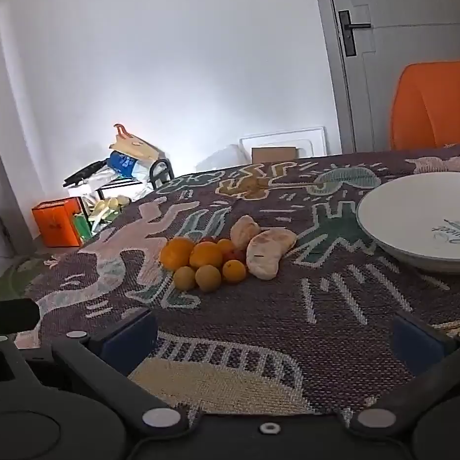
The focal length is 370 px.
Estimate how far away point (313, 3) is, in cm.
155.4
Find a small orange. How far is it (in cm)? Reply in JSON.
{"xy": [206, 253], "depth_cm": 38.6}
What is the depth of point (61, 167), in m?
2.340
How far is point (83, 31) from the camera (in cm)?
184.4
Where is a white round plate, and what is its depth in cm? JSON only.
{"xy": [441, 222], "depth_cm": 38.9}
